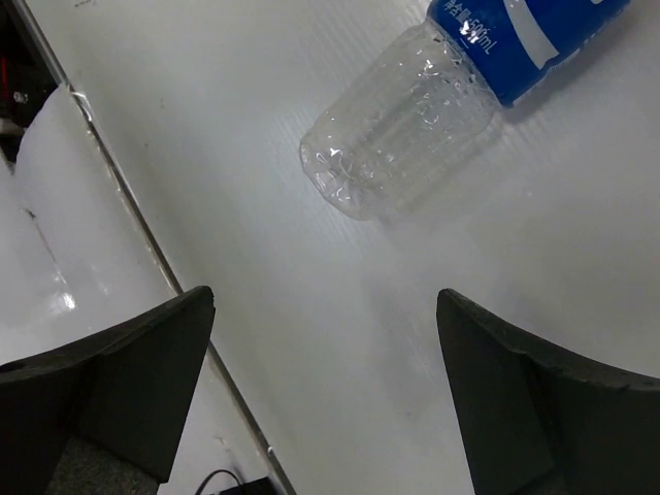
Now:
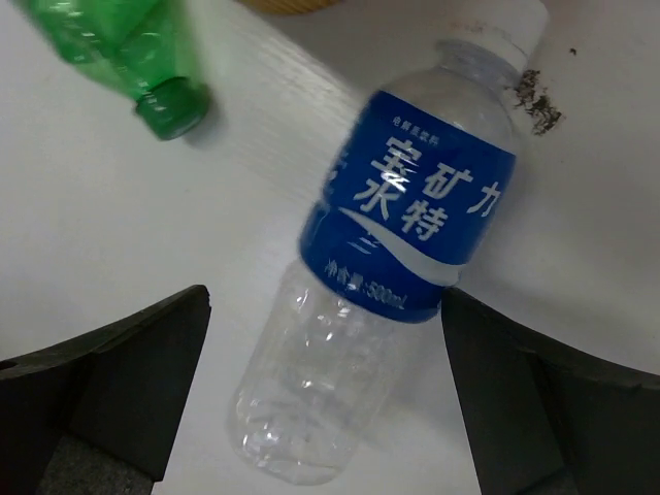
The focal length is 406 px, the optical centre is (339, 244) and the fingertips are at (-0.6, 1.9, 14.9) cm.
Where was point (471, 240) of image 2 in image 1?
[574, 30]
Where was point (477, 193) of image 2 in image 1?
out of view
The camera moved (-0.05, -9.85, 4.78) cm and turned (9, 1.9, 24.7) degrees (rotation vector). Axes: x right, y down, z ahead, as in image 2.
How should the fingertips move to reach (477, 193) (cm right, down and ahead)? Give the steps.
Match in image 1: out of view, so can't triangulate
Depth by eye ≈ 13.2 cm
Right of the camera = (x - centre x) × depth / focal length = (477 - 339) × 13.2 / 406 = 4.5 cm
Down from the camera = (y - centre y) × depth / focal length = (193 - 244) × 13.2 / 406 = -1.7 cm
From the fingertips = (right, down, depth) - fingertips = (4.5, -1.7, 13.2) - (-0.6, 1.9, 14.9) = (5.1, -3.6, -1.7) cm
Is that point where the fingertips would close? no
